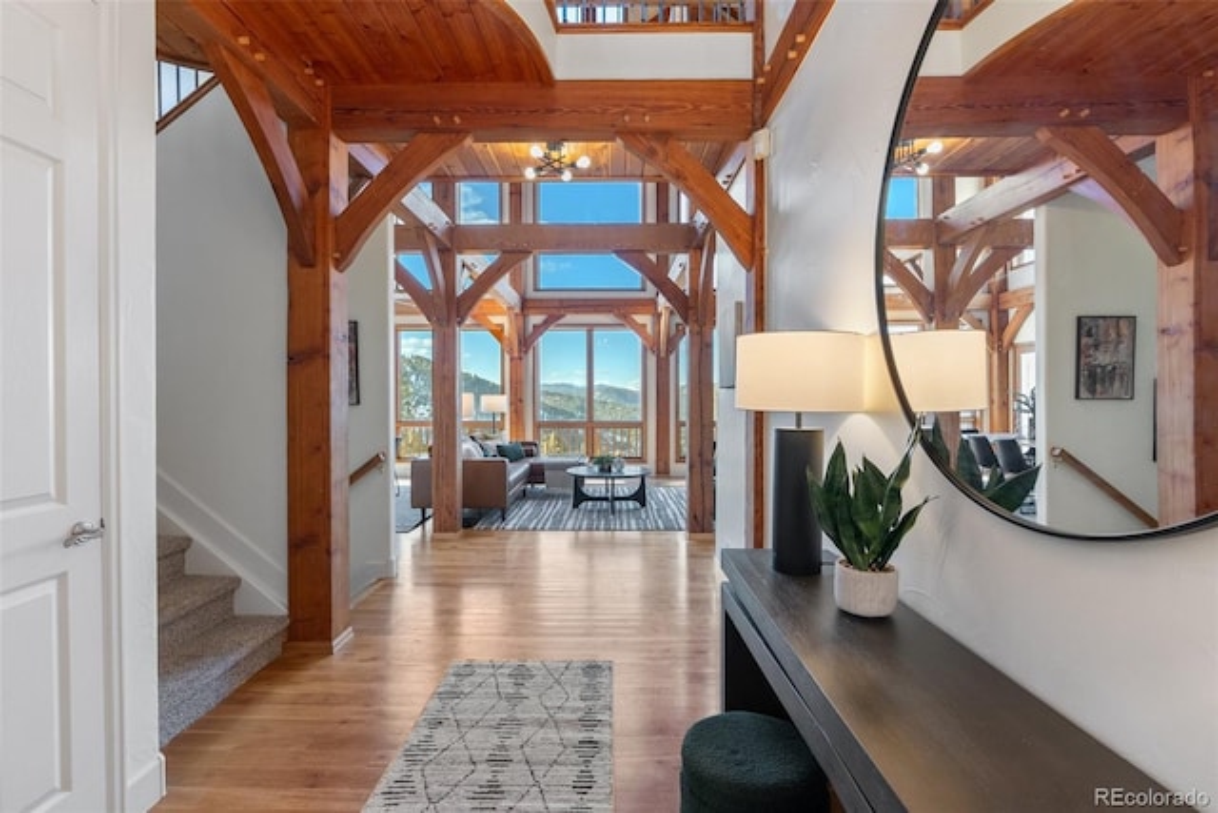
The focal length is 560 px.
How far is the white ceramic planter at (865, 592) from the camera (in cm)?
137.5
